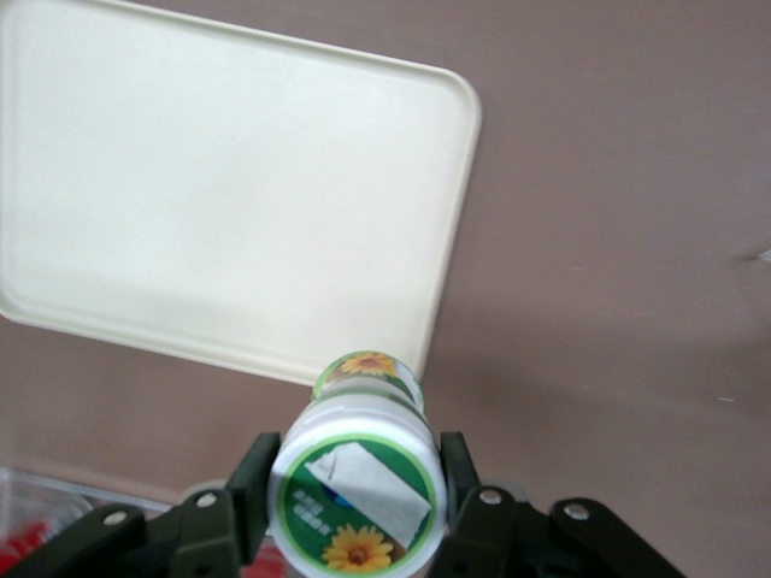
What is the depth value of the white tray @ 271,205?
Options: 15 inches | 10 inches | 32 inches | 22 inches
15 inches
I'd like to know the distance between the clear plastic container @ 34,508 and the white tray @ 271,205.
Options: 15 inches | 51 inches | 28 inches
15 inches
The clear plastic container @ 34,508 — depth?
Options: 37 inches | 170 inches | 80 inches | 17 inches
17 inches
